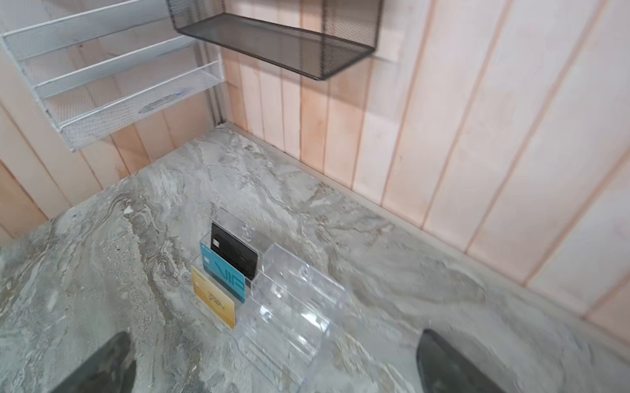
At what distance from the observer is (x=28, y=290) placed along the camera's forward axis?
1.335ft

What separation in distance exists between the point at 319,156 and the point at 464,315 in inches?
13.92

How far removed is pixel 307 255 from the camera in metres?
0.47

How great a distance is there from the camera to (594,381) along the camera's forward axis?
37.3 centimetres

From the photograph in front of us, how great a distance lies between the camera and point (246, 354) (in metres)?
0.37

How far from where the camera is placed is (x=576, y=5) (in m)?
0.29

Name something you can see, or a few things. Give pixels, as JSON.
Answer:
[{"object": "clear rack", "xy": [292, 299]}]

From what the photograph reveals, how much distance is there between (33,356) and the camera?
1.138 ft

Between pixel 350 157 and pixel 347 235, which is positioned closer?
pixel 347 235

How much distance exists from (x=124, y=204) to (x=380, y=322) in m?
0.50

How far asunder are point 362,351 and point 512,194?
0.27 m

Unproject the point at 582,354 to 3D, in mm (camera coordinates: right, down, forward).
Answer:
(301, 168, 392)

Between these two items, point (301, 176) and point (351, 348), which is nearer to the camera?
point (351, 348)

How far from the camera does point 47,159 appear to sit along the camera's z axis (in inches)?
20.12

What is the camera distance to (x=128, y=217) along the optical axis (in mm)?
511

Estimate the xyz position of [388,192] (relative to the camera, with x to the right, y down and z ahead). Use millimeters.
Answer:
(126, -8, 547)

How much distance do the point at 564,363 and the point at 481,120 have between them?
27.6cm

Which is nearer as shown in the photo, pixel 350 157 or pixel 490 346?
pixel 490 346
